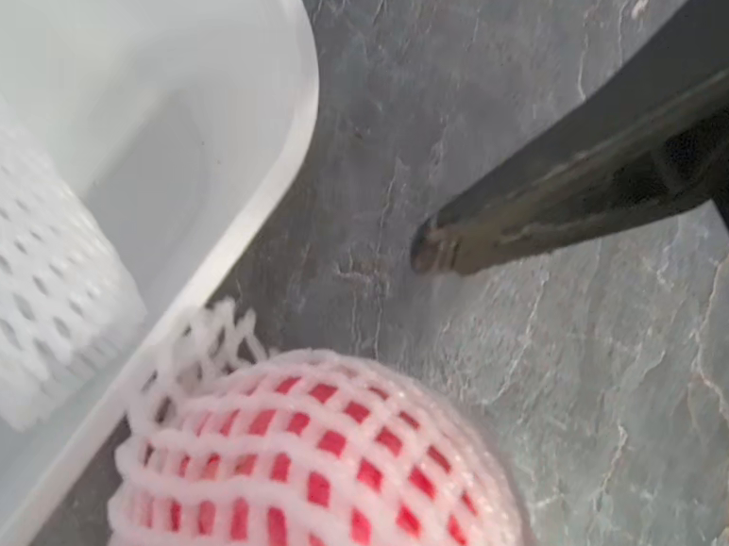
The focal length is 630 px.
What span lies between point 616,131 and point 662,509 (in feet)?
0.715

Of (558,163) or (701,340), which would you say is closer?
(558,163)

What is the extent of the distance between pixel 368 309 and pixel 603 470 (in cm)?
11.4

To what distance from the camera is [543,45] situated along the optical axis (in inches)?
11.57

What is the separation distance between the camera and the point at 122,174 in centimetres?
20.8

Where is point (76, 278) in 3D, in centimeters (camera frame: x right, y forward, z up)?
(-7.0, 15.1, -0.2)

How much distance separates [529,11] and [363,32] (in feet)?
0.264

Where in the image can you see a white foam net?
(314, 541)

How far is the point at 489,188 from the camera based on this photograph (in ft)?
0.307

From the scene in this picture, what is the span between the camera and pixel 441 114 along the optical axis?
26.5 cm

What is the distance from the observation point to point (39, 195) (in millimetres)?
160

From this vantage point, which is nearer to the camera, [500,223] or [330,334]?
[500,223]

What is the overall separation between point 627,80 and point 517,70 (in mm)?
202

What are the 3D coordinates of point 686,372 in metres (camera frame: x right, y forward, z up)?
(0.137, 0.279, -0.042)

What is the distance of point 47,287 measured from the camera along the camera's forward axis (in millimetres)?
146

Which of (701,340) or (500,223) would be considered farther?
(701,340)

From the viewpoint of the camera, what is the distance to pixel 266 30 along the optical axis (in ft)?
0.601

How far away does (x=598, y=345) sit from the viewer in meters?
0.266
